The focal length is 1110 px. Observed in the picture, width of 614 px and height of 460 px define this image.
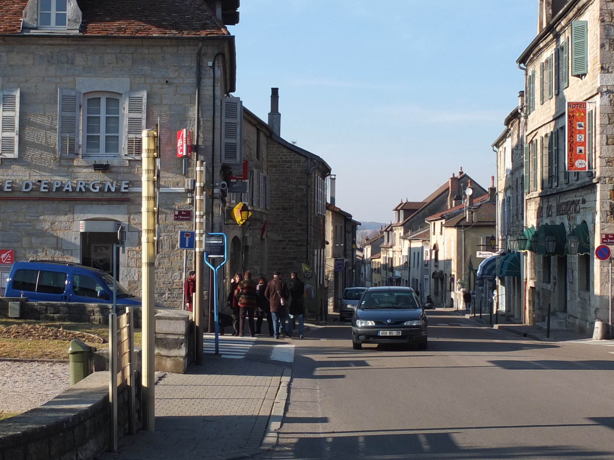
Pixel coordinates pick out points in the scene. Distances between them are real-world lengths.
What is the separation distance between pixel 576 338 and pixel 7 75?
1684cm

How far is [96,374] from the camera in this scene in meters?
12.3

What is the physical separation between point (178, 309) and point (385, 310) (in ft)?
21.4

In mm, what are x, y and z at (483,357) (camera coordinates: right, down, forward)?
(3460, 2523, 22302)

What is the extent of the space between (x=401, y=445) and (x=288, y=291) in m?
19.8

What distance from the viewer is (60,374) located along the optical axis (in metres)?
14.2

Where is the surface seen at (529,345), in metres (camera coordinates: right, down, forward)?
(5.24, 2.75, 26.93)

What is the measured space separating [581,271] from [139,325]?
15.1 meters

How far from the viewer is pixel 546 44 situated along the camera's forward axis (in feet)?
120

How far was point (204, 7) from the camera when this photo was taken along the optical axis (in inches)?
1176

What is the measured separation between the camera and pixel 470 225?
72156 millimetres

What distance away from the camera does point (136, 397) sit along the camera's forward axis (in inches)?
430

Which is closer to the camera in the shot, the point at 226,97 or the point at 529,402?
the point at 529,402

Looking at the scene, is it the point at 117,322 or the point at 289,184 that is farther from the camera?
the point at 289,184

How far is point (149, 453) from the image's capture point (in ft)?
32.4

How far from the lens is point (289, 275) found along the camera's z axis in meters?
44.6

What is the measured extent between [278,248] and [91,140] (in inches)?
668

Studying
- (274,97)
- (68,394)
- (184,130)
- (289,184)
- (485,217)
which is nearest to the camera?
(68,394)

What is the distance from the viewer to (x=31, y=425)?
8.08 m

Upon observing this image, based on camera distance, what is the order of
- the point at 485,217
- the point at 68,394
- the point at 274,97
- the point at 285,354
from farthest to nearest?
the point at 485,217 → the point at 274,97 → the point at 285,354 → the point at 68,394

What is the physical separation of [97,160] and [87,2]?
14.3 feet

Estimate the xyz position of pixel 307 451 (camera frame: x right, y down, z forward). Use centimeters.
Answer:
(-1, 206, 1033)

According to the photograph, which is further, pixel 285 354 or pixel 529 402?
pixel 285 354
